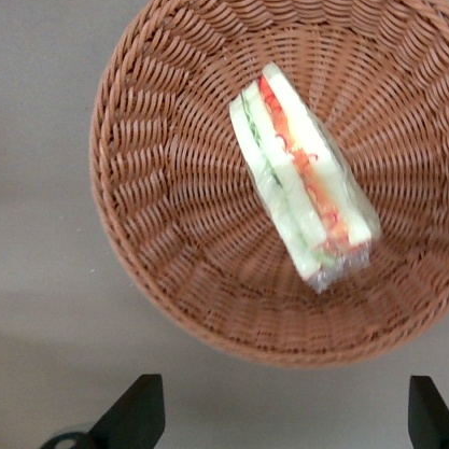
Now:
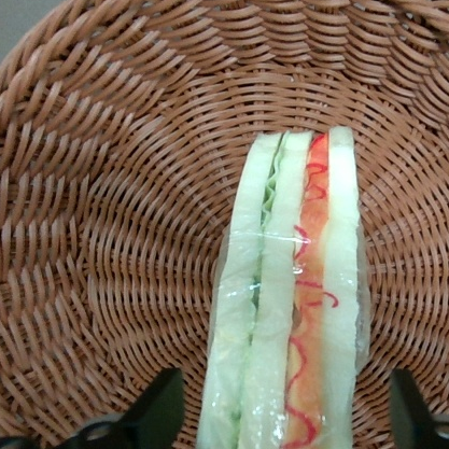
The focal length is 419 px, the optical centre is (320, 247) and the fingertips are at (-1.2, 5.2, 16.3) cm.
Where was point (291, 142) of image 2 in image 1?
[248, 94]
